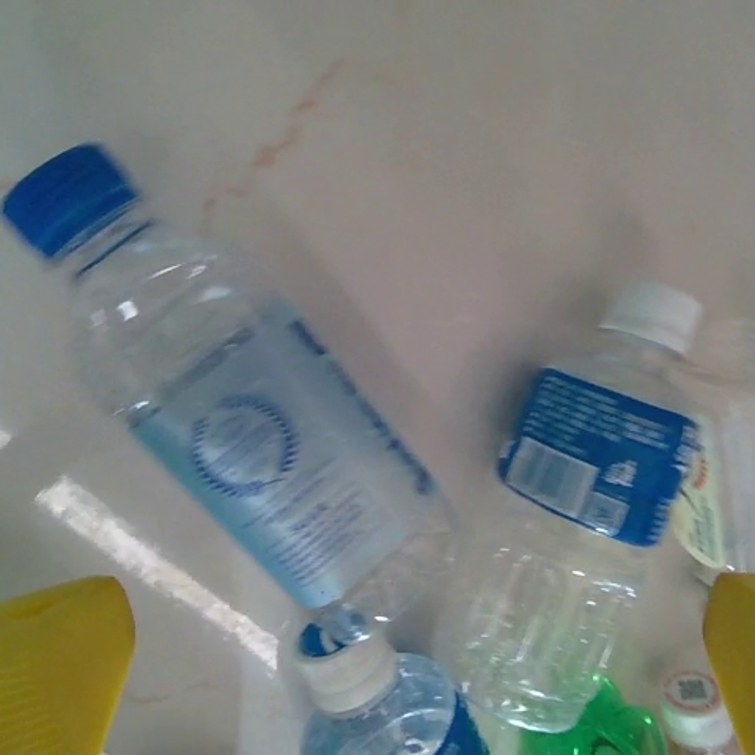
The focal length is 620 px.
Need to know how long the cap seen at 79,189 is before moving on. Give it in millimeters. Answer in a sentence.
The overall length of the cap seen at 79,189 works out to 30 mm.
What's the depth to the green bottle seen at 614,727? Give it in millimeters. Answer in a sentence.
Looking through the camera, the green bottle seen at 614,727 is about 248 mm away.
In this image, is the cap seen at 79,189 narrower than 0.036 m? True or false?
true
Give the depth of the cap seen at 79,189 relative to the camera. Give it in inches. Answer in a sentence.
In this image, the depth of the cap seen at 79,189 is roughly 6.1 in.
